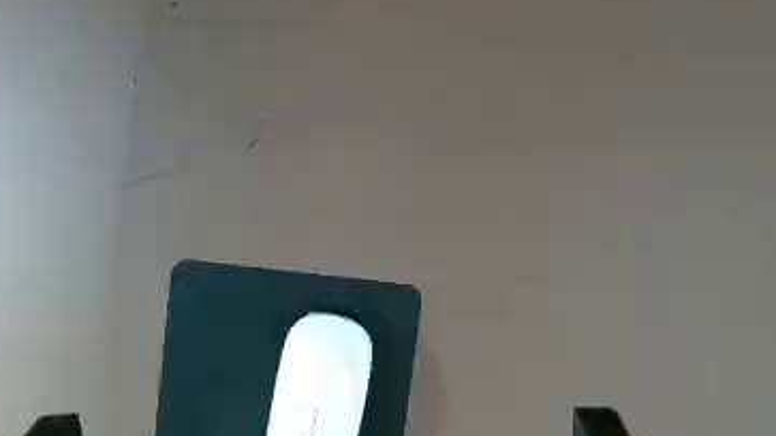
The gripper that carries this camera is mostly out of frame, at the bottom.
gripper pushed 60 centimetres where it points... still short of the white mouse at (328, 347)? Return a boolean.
False
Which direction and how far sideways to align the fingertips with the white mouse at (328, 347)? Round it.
Left: 1 inch
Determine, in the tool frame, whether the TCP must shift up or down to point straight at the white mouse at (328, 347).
Down
